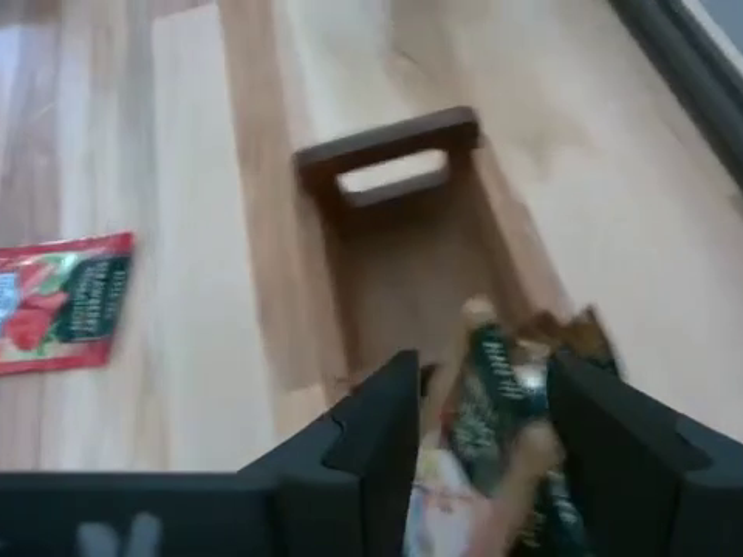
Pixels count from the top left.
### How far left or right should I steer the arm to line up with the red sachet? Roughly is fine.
left 0.19 meters

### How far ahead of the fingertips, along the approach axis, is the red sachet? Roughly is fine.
0.11 meters

